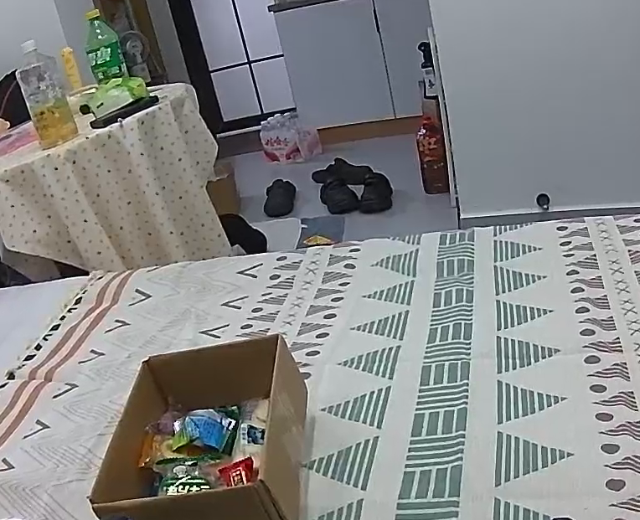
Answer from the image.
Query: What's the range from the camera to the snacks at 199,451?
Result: 52.5 centimeters
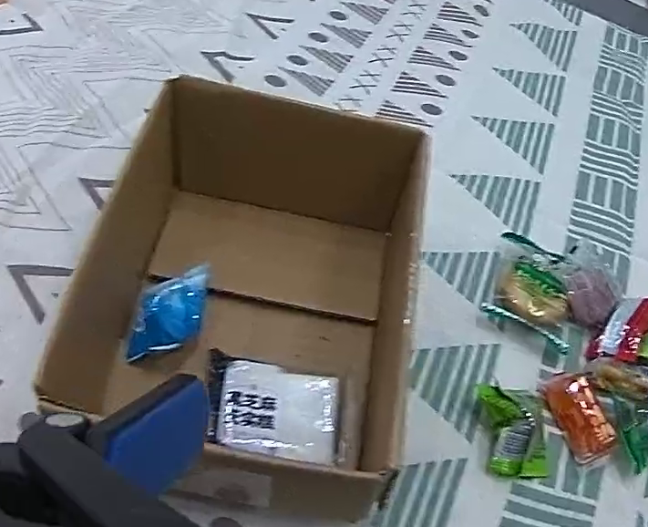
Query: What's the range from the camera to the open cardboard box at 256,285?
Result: 39.1 centimeters
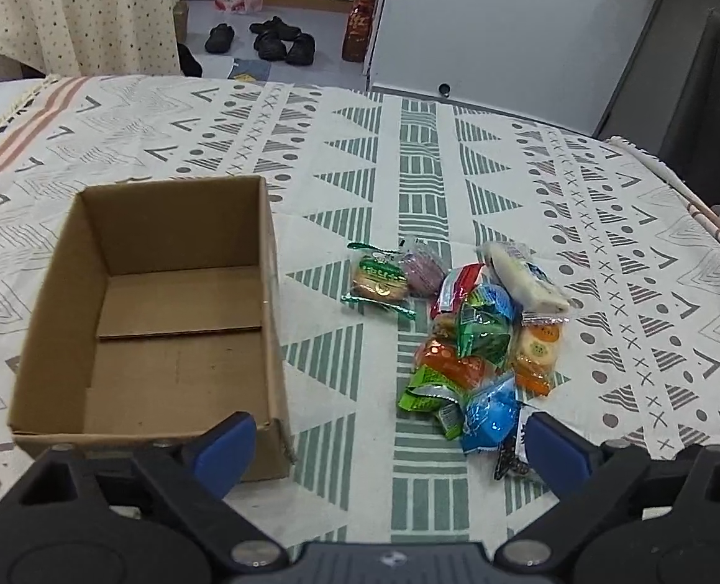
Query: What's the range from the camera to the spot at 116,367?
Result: 30.5 centimeters
